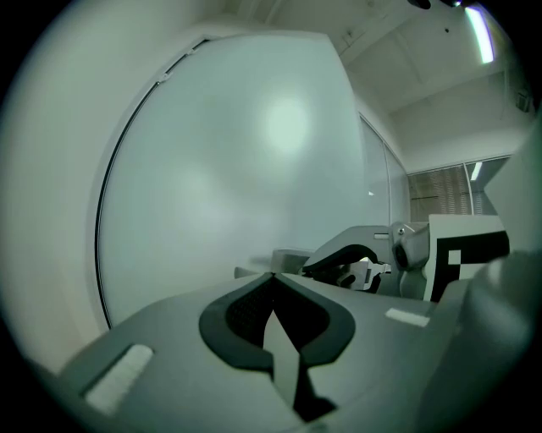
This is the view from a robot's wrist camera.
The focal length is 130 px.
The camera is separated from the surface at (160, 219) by 38.5 cm.
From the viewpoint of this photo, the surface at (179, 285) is 40.5 cm away.
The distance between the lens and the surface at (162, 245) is 38.5 cm.
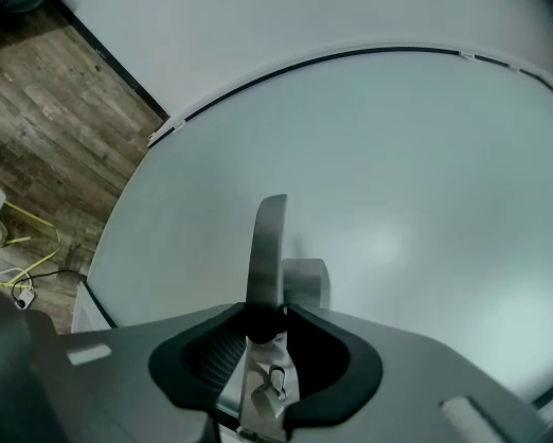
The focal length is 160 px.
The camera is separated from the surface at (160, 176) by 46.2 cm.
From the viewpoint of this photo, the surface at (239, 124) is 38.3 cm away.
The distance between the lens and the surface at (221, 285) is 20.2 cm.
